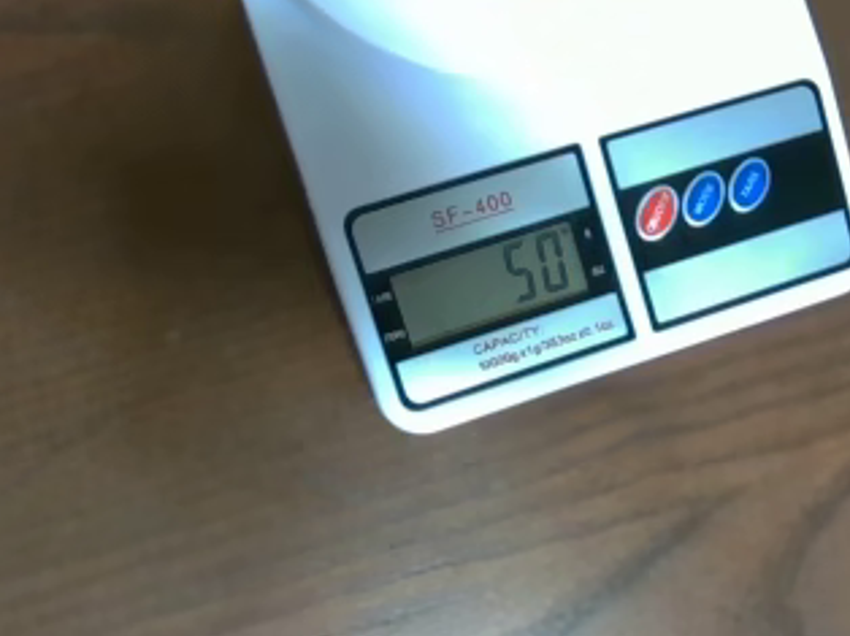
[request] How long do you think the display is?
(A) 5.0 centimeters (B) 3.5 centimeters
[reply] A
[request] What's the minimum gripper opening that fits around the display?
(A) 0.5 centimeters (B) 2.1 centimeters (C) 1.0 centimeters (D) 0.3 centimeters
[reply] B
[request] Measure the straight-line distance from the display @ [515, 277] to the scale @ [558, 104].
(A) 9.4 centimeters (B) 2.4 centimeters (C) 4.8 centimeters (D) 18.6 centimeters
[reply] C
